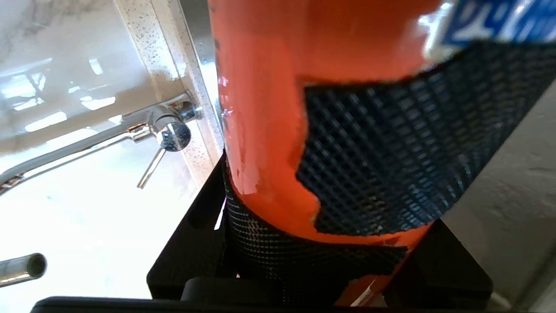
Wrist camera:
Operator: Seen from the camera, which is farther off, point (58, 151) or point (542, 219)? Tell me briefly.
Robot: That would be point (58, 151).
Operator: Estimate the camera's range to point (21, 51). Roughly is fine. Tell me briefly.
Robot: It's 14 inches away.
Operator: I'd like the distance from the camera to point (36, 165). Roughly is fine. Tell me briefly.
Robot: 14 inches from the camera.
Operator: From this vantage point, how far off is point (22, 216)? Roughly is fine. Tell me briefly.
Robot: I'd say 18 inches.
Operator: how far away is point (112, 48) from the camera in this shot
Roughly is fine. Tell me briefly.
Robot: Maybe 16 inches.
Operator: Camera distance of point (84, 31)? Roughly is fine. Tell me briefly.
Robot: It's 15 inches away.
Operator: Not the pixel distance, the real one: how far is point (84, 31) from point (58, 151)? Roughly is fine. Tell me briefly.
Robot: About 7 inches, straight-line.
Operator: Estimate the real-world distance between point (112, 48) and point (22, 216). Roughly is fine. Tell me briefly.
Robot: They're about 13 inches apart.
